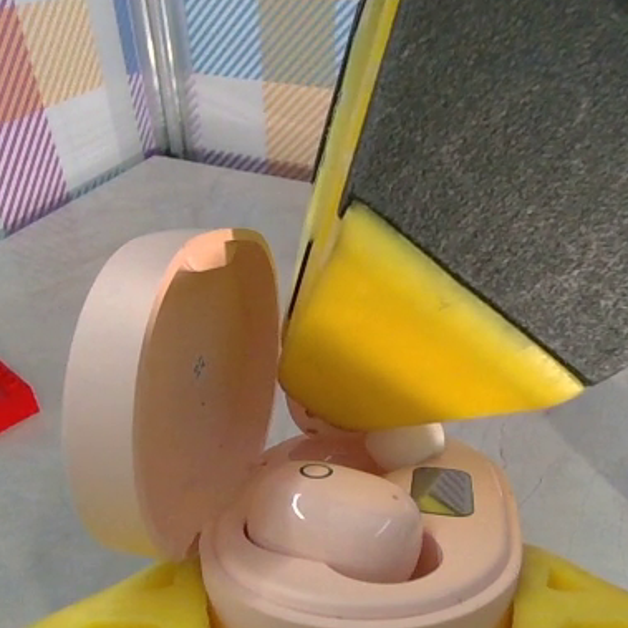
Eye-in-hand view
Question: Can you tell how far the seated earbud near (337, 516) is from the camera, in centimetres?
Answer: 7.2 cm

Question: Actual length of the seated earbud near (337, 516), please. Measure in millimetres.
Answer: 21 mm

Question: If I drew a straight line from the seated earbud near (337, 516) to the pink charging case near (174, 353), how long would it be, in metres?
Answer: 0.026 m

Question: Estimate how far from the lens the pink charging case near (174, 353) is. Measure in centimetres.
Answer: 7.5 cm

